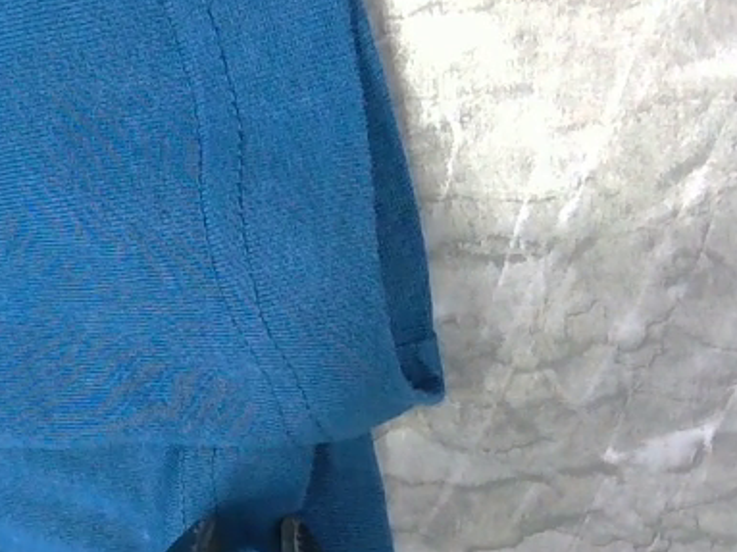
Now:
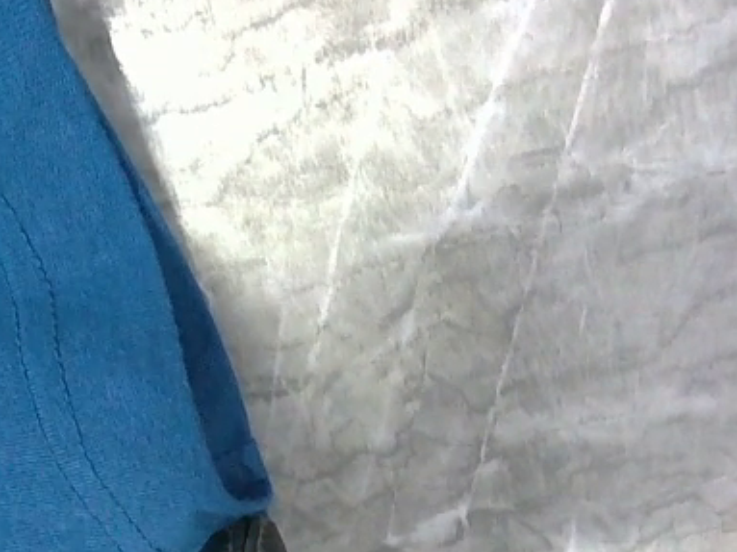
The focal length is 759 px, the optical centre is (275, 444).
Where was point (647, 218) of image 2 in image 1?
out of view
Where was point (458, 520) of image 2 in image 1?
[701, 442]
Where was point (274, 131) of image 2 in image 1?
out of view
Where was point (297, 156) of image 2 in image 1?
out of view
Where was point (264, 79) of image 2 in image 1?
out of view
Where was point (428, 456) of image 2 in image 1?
[680, 358]
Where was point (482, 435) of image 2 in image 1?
out of view
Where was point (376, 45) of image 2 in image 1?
out of view
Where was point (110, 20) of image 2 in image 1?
out of view
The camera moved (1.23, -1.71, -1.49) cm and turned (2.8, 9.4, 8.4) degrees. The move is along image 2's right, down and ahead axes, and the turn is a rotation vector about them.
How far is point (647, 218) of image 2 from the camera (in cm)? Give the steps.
Same point in image 1: out of view, so can't triangulate
Depth by eye ≈ 11.6 cm
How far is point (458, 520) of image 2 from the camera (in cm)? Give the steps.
Same point in image 1: (701, 442)
Lens distortion: small
Without the rotation = (701, 442) rotated by (-2.8, -9.4, -8.4) degrees = (548, 429)
Disparity in y = 429 − 520 = -91 px
Pixels from centre = 429 − 444 = -15 px
Depth = (focal length × move down − pixels from centre × move ahead) / disparity = (759 × (-1.71) − (-15) × (-1.49)) / (-91) = (-1297.89 − 22.35) / (-91) = -1320.24 / (-91) = 14.5 cm
